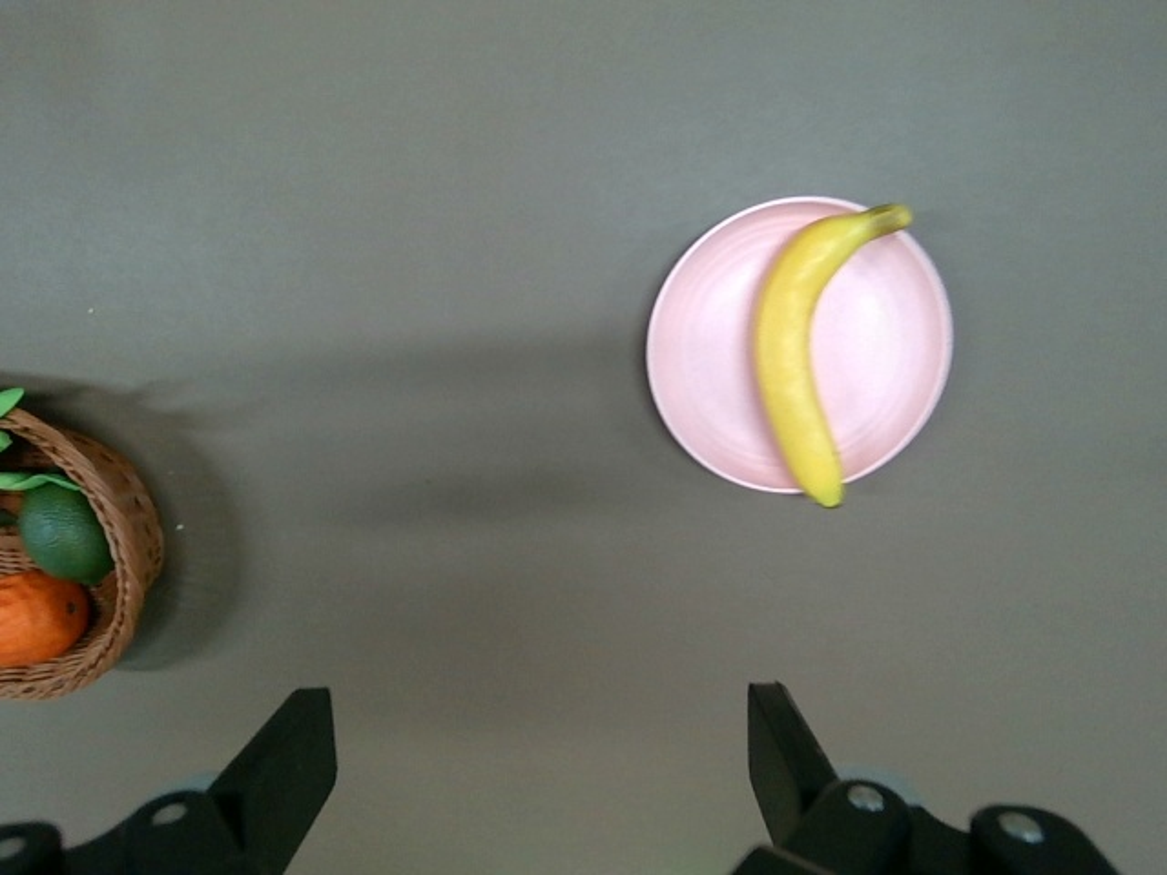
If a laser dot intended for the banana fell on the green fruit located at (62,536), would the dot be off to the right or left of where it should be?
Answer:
Left.
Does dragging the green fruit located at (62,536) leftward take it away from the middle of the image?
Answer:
Yes.
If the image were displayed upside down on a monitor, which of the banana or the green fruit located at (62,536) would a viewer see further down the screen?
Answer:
The banana.
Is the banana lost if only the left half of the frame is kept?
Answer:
Yes.
